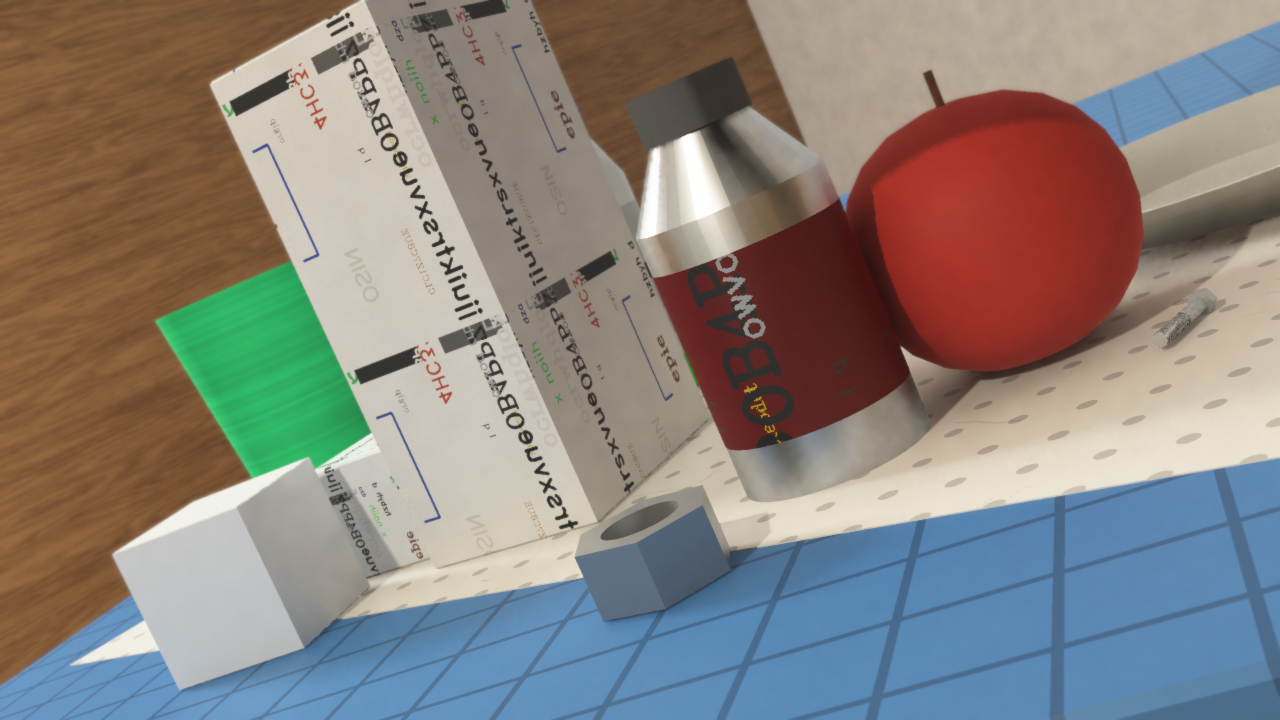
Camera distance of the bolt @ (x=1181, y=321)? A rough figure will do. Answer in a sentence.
The bolt @ (x=1181, y=321) sits 38 cm from the camera.
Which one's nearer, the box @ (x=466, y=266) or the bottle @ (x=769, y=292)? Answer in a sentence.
Looking at the box @ (x=466, y=266) and the bottle @ (x=769, y=292), what sits nearer the lens is the bottle.
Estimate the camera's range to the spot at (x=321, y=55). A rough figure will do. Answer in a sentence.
The spot at (x=321, y=55) appears at a camera distance of 44 cm.
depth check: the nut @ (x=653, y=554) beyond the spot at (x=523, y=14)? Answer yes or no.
No
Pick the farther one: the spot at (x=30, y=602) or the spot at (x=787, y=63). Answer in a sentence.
Comparing how far the spot at (x=30, y=602) and the spot at (x=787, y=63) are from the camera, the farther is the spot at (x=787, y=63).
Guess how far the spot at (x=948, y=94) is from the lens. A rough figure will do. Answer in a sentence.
The spot at (x=948, y=94) appears at a camera distance of 438 cm.
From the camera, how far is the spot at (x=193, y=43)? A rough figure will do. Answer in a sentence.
The estimated depth of the spot at (x=193, y=43) from the camera is 352 cm.
